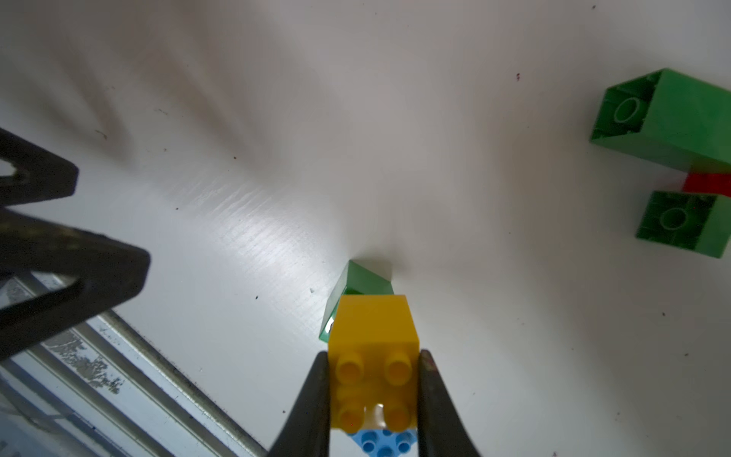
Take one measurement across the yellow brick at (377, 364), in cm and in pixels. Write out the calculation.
Physical size: about 3.0 cm
Edges: (329, 364), (417, 364)
Size in the image = 417 - 329 = 88 px
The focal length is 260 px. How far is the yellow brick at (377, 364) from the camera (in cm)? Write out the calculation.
Depth = focal length * physical size / size in the image = 260 * 3.0 / 88 = 8.9 cm
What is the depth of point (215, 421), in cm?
17.2
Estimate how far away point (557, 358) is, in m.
0.191
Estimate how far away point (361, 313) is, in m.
0.105
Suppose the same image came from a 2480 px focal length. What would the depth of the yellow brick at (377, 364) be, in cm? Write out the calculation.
Depth = focal length * physical size / size in the image = 2480 * 3.0 / 88 = 84.5 cm
